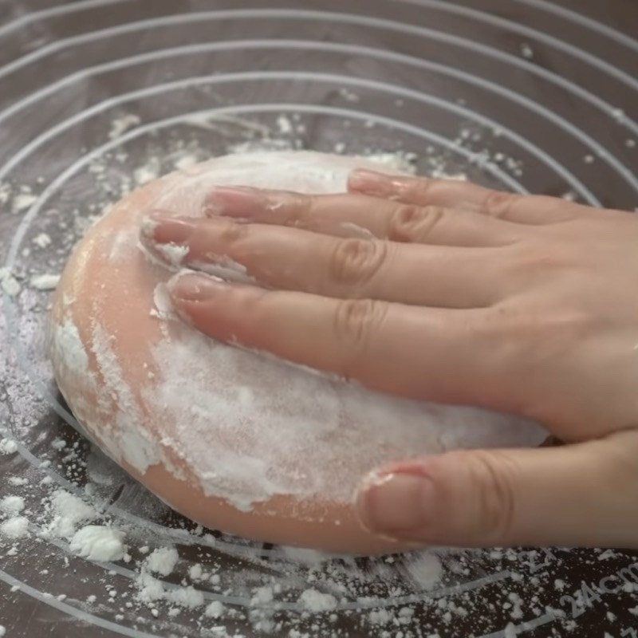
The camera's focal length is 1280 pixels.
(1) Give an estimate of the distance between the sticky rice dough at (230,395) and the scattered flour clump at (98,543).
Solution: 4.4 centimeters.
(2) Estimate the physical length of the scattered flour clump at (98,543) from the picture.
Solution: 1.1 centimeters.
